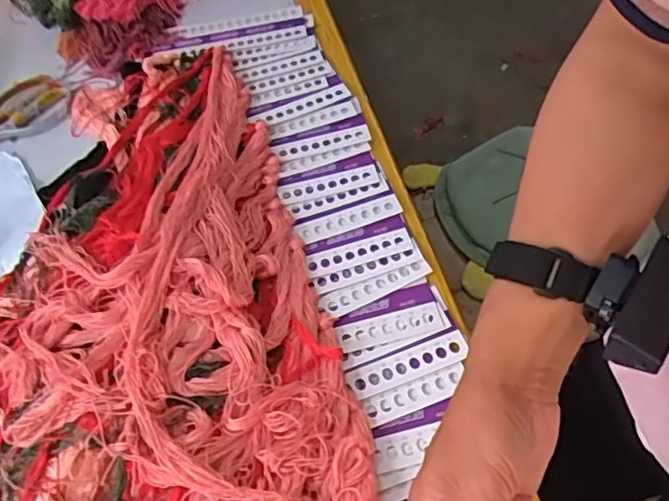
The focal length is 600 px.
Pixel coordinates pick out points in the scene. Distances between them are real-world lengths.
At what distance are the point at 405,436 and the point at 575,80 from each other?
0.323m

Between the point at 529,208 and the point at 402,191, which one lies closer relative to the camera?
the point at 529,208

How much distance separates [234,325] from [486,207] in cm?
51.9

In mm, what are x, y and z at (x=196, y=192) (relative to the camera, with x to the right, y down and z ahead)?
(-147, -62, 647)

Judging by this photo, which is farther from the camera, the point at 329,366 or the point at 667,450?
the point at 329,366

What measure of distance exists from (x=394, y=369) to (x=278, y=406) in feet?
0.371

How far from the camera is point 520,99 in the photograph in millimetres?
1665

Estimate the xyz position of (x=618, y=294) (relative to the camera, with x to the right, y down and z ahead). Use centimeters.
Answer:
(15.1, 2.4, 31.1)

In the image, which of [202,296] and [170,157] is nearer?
[202,296]

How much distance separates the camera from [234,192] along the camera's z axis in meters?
0.677

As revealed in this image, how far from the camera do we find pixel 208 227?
2.033 feet

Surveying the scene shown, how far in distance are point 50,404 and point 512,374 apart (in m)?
0.405

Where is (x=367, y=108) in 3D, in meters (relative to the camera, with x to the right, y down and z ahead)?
(0.042, -0.181, 0.757)

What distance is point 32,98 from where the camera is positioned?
2.781 ft

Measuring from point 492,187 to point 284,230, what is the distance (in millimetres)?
433

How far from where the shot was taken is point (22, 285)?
621 mm

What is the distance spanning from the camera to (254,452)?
1.628 ft

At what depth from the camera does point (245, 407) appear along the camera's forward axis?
0.515m

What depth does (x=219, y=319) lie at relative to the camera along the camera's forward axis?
22.20 inches

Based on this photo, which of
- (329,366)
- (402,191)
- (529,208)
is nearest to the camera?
(529,208)

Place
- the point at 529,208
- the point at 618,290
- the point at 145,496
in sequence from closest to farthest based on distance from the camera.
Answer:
the point at 618,290 < the point at 529,208 < the point at 145,496

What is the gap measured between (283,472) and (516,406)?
0.762ft

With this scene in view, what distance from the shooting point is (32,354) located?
0.568 m
